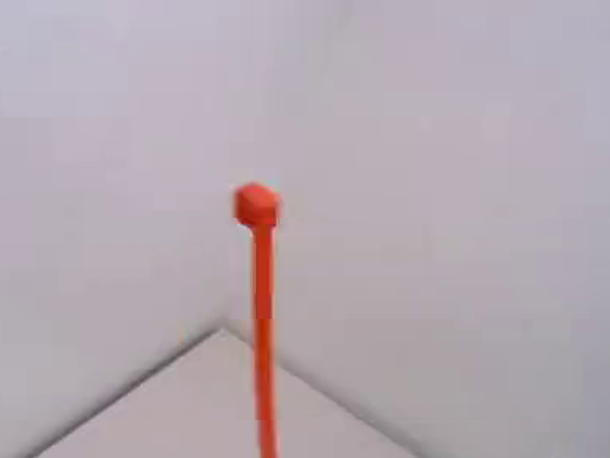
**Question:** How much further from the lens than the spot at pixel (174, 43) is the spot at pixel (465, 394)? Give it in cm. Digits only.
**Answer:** 37.5

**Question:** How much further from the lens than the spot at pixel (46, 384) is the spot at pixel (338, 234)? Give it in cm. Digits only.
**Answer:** 34.1

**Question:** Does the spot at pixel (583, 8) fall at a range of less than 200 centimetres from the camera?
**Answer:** yes

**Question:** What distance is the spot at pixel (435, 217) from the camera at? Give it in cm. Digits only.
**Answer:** 92.1

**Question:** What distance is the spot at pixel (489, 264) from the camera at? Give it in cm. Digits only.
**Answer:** 90.4

